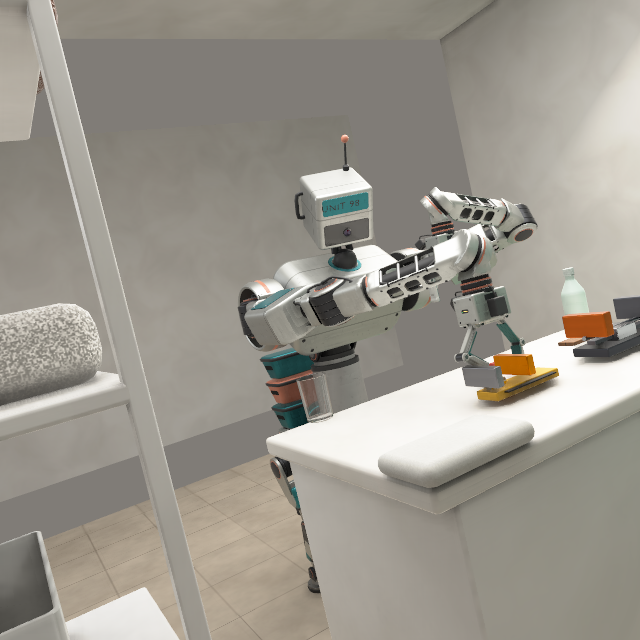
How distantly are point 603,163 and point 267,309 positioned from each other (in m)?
2.888

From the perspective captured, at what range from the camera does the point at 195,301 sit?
198.47 inches

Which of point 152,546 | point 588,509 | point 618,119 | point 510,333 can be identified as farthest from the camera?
point 618,119

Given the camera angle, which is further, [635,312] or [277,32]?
[277,32]

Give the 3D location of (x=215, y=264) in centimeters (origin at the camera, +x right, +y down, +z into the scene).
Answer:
(-91.6, -48.7, 514.5)

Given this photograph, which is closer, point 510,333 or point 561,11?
point 510,333

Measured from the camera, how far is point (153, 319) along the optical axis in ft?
15.948

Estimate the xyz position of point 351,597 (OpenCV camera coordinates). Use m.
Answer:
(0.064, 0.560, 1.184)

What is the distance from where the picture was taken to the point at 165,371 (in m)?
4.886

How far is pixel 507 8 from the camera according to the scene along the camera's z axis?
3.801 metres

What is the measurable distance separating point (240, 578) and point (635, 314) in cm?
169.4

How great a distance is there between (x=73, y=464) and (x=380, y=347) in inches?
118.30

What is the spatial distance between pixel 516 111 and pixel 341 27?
1.280m

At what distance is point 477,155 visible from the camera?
429.5 centimetres

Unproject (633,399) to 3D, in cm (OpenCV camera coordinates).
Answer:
(54.0, 13.7, 101.2)

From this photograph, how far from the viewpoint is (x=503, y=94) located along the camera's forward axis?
398.0cm

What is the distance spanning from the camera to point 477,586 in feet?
2.732

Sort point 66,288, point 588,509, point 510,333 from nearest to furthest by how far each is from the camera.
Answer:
point 588,509, point 510,333, point 66,288

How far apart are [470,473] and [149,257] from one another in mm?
4420

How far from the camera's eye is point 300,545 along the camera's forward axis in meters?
2.419

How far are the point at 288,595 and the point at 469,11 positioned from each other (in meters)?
3.759

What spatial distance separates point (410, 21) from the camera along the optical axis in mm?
3895

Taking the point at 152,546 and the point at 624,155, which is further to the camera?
the point at 624,155
